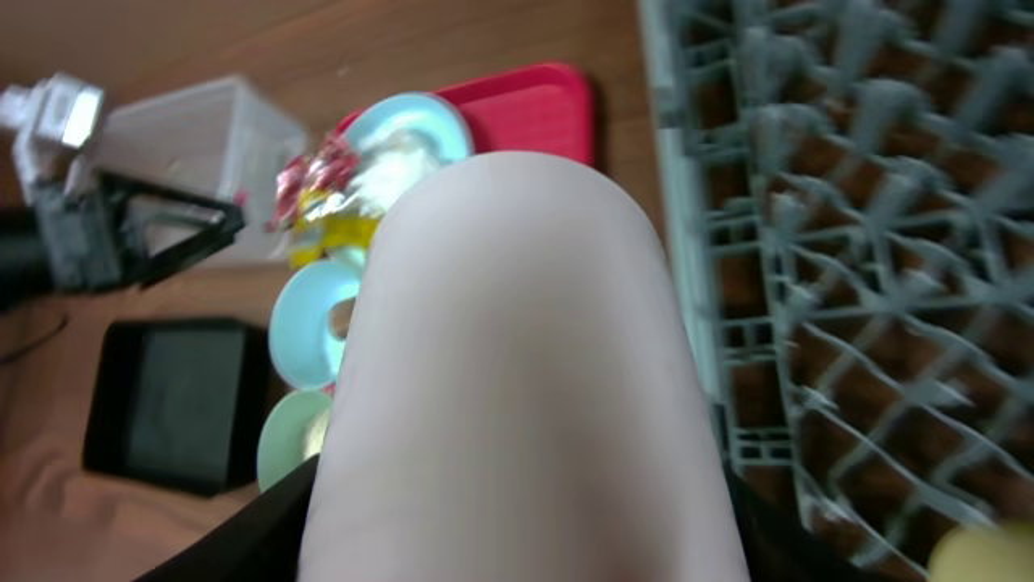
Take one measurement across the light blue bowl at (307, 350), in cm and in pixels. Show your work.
Real span ≈ 12.1 cm
Opposite edges: (295, 387), (325, 260)
Apparent span = √((325 - 295)² + (387 - 260)²) = 130 px
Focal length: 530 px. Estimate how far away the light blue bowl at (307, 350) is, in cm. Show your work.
Distance from the camera = focal length · real span / apparent span = 530 · 12.1 / 130 = 49.3 cm
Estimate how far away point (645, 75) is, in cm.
43.4
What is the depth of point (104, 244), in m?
0.286
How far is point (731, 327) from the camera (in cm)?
35.8
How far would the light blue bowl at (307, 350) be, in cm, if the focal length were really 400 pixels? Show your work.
Distance from the camera = focal length · real span / apparent span = 400 · 12.1 / 130 = 37.2 cm
